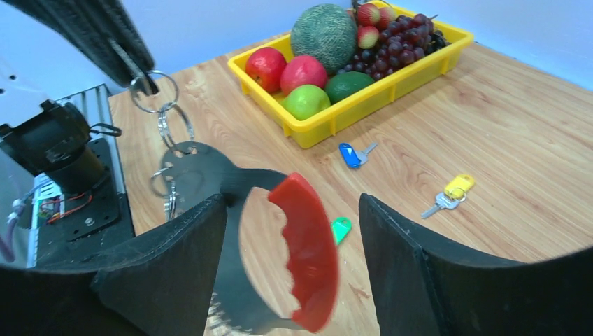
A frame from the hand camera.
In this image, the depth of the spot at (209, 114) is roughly 21.7in.
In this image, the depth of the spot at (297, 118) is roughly 17.1in.
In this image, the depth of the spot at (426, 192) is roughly 15.2in.
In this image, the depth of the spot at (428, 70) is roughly 19.8in.
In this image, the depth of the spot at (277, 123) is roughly 20.1in.
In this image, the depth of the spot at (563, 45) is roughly 19.9in.
